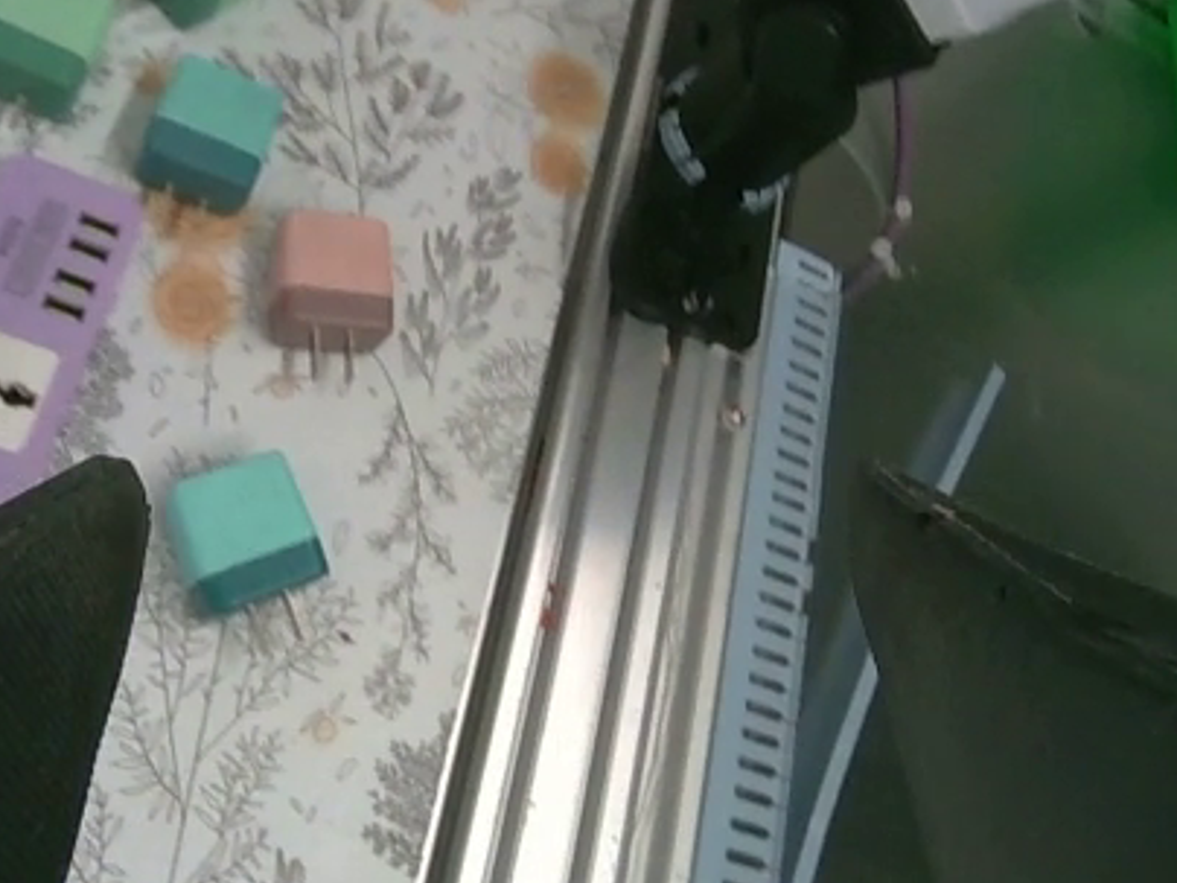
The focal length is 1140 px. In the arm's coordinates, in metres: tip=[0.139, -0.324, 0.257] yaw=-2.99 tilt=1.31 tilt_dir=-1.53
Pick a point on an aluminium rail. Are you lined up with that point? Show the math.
Aluminium rail: pixel (581, 604)
Spot straight below the gripper: (181, 693)
Error right in the picture ≈ 0.145 m
Error up in the picture ≈ 0.042 m
Picture right, in the arm's axes = (cos(yaw), sin(yaw)) = (cos(-2.99), sin(-2.99)) = (-0.989, -0.151)
Picture up, in the arm's axes = (-sin(yaw), cos(yaw)) = (0.151, -0.989)
Move = error right × picture right + error up × picture up = 0.145 × (-0.989, -0.151) + 0.042 × (0.151, -0.989) = (-0.137, -0.063) m
New position = tip + move = (0.139, -0.324) + (-0.137, -0.063) = (0.002, -0.387) m
Length of the move = √((-0.137)² + (-0.063)²) = 0.151 m
Lined up (within 0.02 m)? 0.151 ≥ 0.02, so no
